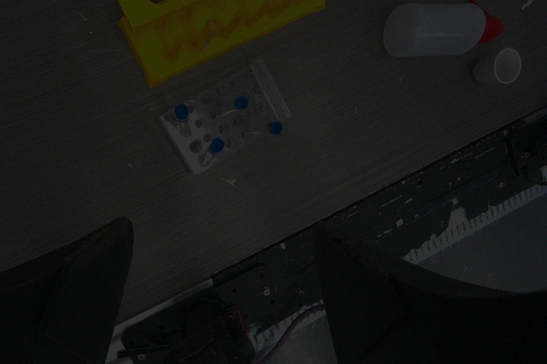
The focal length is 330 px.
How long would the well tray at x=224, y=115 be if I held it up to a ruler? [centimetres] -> 13.4
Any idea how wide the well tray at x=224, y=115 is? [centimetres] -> 7.8
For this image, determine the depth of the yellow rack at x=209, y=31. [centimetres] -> 30.1
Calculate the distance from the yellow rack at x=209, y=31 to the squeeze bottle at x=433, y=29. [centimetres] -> 26.8
